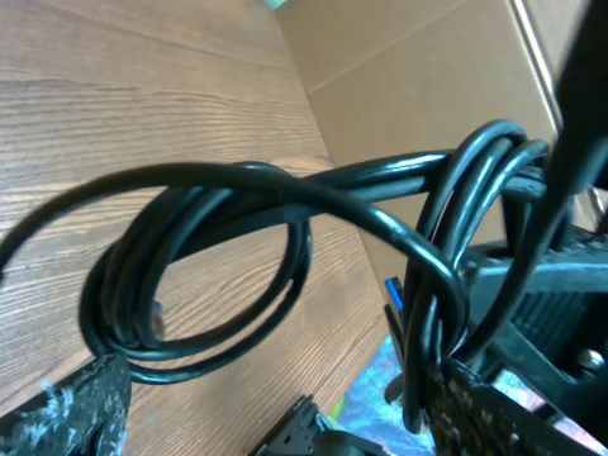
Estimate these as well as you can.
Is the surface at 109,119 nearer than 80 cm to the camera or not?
yes
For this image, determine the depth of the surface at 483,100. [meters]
0.786 m
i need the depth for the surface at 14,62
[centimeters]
40.4 cm
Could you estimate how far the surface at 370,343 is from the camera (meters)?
0.845 m
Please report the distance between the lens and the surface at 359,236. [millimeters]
954 mm
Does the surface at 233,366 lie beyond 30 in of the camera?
no
